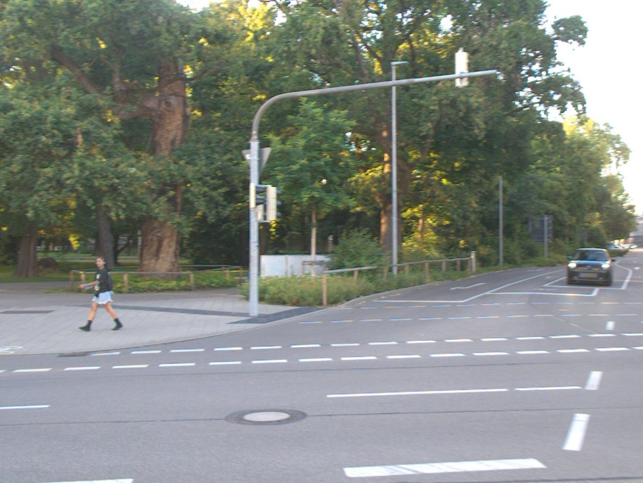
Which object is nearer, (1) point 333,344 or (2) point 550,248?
(1) point 333,344

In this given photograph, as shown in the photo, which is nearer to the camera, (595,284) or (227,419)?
(227,419)

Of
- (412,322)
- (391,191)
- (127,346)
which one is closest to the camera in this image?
(127,346)

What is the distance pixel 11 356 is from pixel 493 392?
918 centimetres

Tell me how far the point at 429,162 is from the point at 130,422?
32.3 m

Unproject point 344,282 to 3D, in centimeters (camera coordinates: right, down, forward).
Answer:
(72, 118, 2305)

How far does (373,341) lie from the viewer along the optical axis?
14.1 metres

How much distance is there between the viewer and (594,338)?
13436 mm

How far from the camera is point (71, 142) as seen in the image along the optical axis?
1062 inches

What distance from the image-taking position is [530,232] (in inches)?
2387

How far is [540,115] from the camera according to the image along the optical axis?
39898mm

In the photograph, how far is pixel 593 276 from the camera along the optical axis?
2952cm

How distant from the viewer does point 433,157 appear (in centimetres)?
3923

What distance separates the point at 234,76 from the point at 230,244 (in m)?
32.8

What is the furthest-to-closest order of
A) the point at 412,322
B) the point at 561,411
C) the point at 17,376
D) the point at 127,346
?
the point at 412,322
the point at 127,346
the point at 17,376
the point at 561,411

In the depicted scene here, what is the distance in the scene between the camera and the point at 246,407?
26.9 ft

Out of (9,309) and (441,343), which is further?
(9,309)

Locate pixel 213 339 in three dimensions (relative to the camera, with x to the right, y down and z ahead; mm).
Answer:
(-2152, 1855, 15266)

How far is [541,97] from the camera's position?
1367 inches

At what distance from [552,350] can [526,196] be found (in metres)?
45.7

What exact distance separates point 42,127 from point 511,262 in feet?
114

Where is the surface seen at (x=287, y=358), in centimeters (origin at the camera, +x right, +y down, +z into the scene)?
(-55, 179, 1235)

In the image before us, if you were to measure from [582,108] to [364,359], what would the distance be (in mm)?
27451
